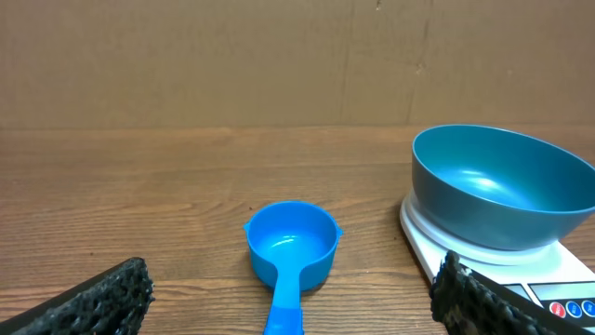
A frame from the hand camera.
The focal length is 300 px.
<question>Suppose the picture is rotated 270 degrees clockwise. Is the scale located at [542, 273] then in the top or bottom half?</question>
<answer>top</answer>
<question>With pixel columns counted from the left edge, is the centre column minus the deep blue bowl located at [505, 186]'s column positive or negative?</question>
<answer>negative</answer>
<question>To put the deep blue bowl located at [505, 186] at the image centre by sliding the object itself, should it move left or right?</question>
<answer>left</answer>
